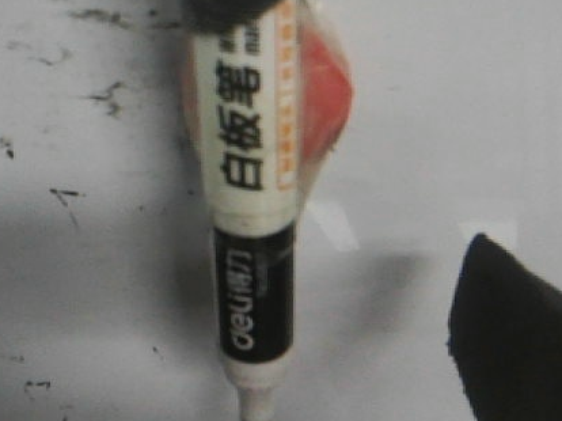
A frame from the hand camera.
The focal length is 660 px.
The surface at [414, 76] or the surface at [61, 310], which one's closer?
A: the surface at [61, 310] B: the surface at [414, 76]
B
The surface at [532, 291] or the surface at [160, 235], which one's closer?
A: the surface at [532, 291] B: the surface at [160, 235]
A
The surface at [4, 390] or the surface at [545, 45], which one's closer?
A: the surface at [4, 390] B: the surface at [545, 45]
B
